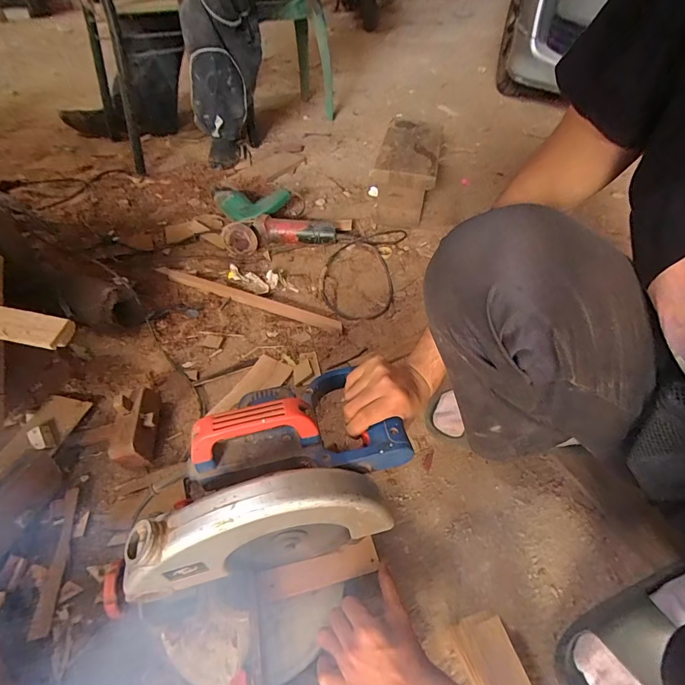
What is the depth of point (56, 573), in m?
0.54
